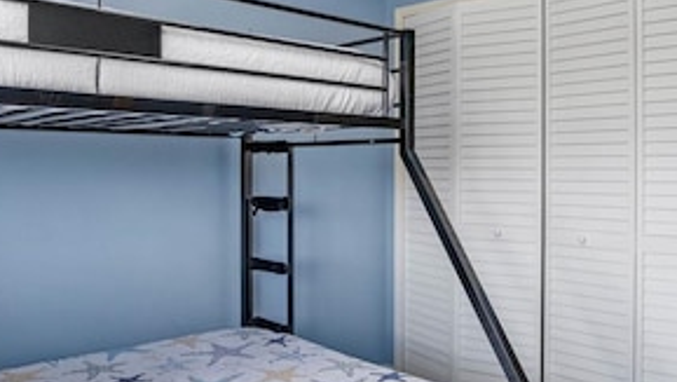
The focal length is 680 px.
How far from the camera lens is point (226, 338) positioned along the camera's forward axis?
104 inches

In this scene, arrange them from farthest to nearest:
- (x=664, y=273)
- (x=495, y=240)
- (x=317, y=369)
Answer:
(x=495, y=240) → (x=664, y=273) → (x=317, y=369)

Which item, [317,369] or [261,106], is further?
[317,369]

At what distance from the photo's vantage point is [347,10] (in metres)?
3.54

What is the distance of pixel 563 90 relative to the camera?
116 inches

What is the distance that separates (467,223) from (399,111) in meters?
1.28

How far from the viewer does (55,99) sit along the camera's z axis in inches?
60.2

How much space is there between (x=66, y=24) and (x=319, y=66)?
27.8 inches

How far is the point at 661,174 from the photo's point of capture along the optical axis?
8.63ft

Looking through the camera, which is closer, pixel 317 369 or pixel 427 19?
pixel 317 369

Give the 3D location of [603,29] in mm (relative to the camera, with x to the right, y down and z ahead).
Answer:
(1139, -694, 2786)

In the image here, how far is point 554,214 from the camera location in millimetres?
3023

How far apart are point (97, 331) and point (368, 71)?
4.77ft

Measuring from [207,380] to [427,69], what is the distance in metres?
2.03

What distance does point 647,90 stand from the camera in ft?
8.68

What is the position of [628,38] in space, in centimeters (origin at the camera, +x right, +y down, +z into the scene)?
(121, -63, 270)

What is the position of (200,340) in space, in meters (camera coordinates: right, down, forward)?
(-0.50, 0.55, 2.63)

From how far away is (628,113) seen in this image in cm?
271

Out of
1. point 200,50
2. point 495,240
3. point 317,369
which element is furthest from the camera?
point 495,240

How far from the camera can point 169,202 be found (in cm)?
287

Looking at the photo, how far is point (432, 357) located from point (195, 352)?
1.47 meters

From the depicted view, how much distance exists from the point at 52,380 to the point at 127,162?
0.87 meters

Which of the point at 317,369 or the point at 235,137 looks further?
the point at 235,137
